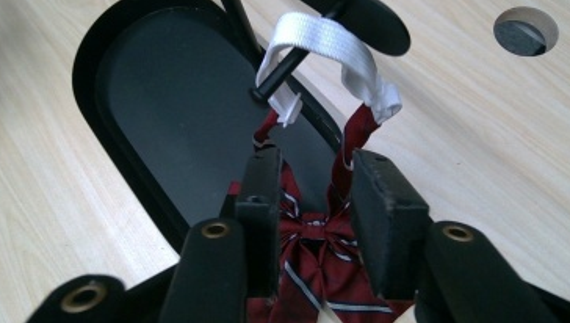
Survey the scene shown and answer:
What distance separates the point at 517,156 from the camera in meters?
0.260

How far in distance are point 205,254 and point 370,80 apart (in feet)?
0.268

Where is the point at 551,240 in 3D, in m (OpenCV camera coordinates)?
(0.189, 0.056, 0.242)

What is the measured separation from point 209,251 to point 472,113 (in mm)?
272

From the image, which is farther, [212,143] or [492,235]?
[212,143]

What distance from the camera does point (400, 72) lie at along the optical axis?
0.957 feet

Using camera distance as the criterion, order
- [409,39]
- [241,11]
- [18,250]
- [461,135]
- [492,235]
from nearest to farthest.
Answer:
[409,39]
[241,11]
[492,235]
[461,135]
[18,250]

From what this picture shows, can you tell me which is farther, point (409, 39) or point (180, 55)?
point (180, 55)

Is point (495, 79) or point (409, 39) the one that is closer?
point (409, 39)

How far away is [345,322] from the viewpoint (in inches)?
9.12

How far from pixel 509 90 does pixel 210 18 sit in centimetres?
27.4

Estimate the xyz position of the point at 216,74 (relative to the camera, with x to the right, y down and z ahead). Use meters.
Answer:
(-0.063, -0.081, 0.313)

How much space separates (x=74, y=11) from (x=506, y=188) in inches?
17.94

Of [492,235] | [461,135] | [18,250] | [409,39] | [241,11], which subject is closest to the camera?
[409,39]

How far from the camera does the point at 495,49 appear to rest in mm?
285

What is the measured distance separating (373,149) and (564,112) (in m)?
0.149

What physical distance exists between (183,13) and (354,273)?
0.290 metres

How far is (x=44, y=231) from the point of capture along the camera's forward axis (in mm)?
302

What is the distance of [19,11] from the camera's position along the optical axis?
1.254 feet

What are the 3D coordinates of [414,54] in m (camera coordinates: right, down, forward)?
(0.113, -0.094, 0.294)

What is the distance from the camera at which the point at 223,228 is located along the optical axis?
0.235ft

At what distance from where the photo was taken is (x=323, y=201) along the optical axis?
0.270 meters

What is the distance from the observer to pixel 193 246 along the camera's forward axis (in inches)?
2.55
